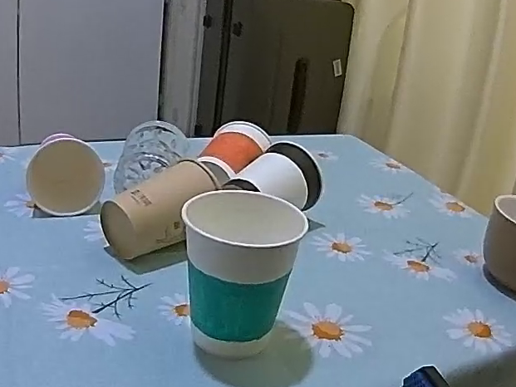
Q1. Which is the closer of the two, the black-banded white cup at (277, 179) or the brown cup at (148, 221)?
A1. The brown cup is nearer the lens.

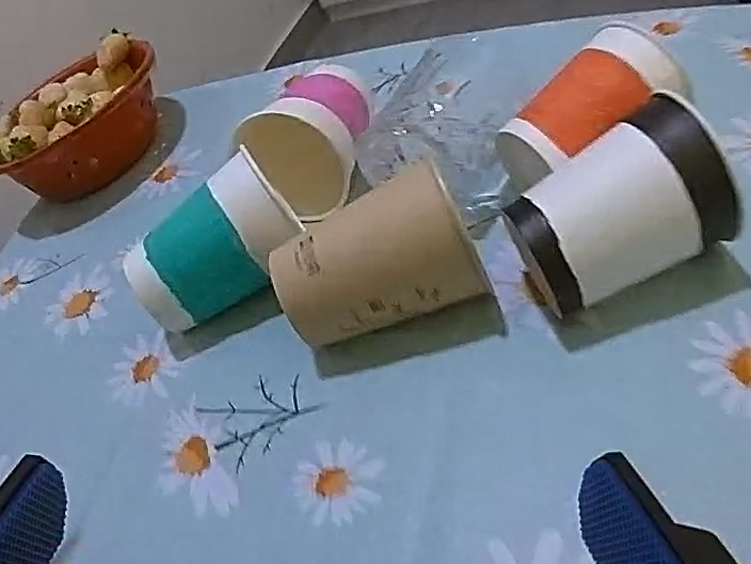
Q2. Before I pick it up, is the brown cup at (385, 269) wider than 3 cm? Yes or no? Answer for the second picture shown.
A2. Yes

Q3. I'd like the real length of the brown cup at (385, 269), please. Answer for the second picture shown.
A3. About 8.6 cm, I think.

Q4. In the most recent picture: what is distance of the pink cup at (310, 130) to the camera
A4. Its depth is about 35.2 cm.

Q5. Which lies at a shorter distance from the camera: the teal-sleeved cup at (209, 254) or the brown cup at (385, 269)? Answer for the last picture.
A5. Looks like the brown cup.

